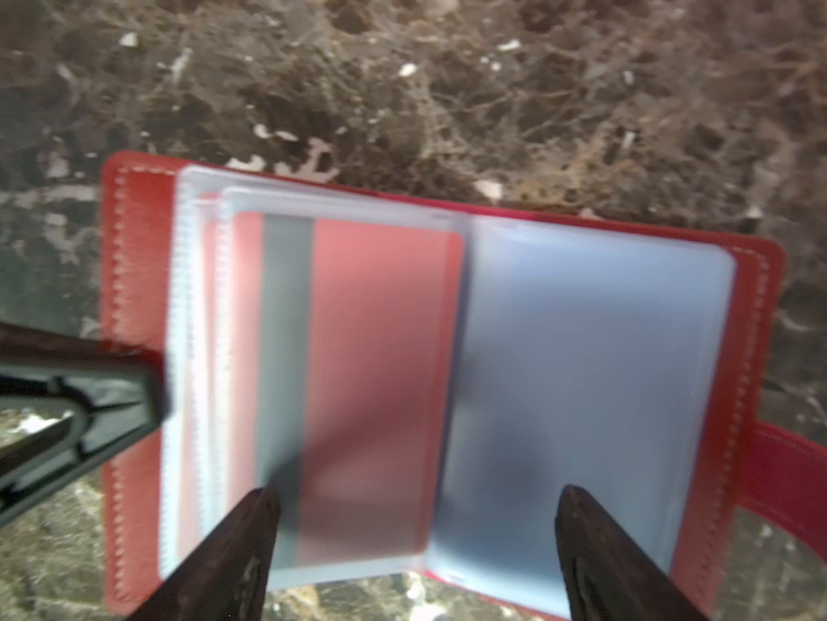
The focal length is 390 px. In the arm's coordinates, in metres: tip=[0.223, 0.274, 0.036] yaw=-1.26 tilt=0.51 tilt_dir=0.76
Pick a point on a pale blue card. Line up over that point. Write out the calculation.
Pale blue card: pixel (583, 384)
Spot straight below the gripper: (418, 488)
Gap right in the image ~ 0.042 m
Gap up in the image ~ 0.026 m
Image right, in the arm's axes = (cos(yaw), sin(yaw)) = (cos(-1.26), sin(-1.26)) = (0.306, -0.952)
Image up, in the arm's axes = (-sin(yaw), cos(yaw)) = (0.952, 0.306)
Move = gap right * image right + gap up * image up = 0.042 * (0.306, -0.952) + 0.026 * (0.952, 0.306) = (0.038, -0.032) m
New position = tip + move = (0.223, 0.274) + (0.038, -0.032) = (0.261, 0.242) m
Distance to move = sqrt(0.038**2 + (-0.032)**2) = 0.050 m
Lined up before the move (within 0.02 m)? 0.050 >= 0.02, so no
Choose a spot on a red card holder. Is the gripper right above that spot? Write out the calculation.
Red card holder: pixel (136, 263)
Spot straight below the gripper: (418, 488)
Gap right in the image ~ -0.054 m
Gap up in the image ~ 0.055 m
Image right, in the arm's axes = (cos(yaw), sin(yaw)) = (cos(-1.26), sin(-1.26)) = (0.306, -0.952)
Image up, in the arm's axes = (-sin(yaw), cos(yaw)) = (0.952, 0.306)
Move = gap right * image right + gap up * image up = -0.054 * (0.306, -0.952) + 0.055 * (0.952, 0.306) = (0.036, 0.068) m
New position = tip + move = (0.223, 0.274) + (0.036, 0.068) = (0.259, 0.342) m
Distance to move = sqrt(0.036**2 + 0.068**2) = 0.077 m
Lined up (within 0.02 m)? 0.077 >= 0.02, so no
